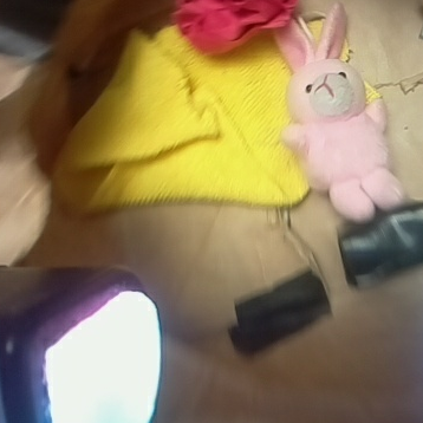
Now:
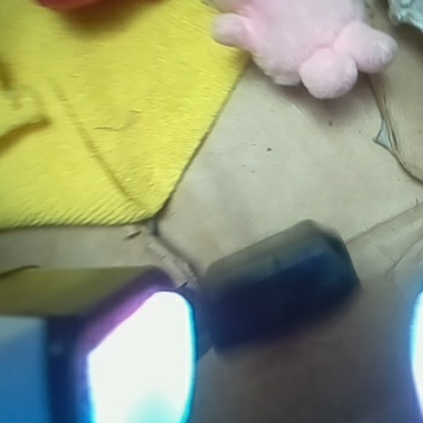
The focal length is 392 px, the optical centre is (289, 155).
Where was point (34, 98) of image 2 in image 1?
[213, 114]
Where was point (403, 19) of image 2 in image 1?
out of view
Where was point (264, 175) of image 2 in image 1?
hidden
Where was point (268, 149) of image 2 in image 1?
hidden
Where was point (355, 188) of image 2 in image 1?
out of view
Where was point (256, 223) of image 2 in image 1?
hidden
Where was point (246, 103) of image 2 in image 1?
hidden
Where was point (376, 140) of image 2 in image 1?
out of view
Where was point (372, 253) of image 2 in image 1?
out of view
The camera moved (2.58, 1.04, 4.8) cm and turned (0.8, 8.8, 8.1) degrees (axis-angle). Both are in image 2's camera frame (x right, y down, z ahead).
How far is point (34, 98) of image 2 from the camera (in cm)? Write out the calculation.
In image 1: (213, 114)
Lens distortion: too large to triangulate
Depth ~ 14.0 cm
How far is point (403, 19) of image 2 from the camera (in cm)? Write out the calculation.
In image 1: out of view, so can't triangulate
Depth ~ 13.4 cm
